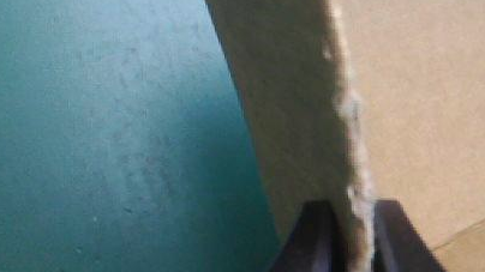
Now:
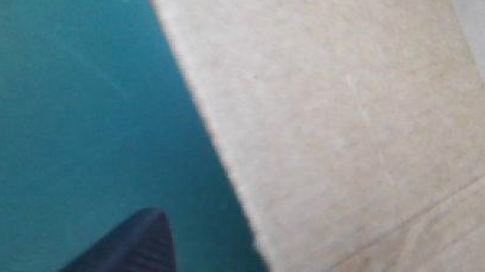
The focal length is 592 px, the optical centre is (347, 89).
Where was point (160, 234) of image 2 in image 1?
on the gripper
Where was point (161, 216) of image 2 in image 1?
on the gripper
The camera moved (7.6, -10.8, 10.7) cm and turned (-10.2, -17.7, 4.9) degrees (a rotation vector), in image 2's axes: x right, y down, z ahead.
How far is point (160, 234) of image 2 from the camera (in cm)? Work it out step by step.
In image 1: it moves with the camera, so can't triangulate
Depth ≈ 11.1 cm
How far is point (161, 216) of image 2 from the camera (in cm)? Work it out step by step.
In image 1: it moves with the camera, so can't triangulate
Depth ≈ 11.3 cm
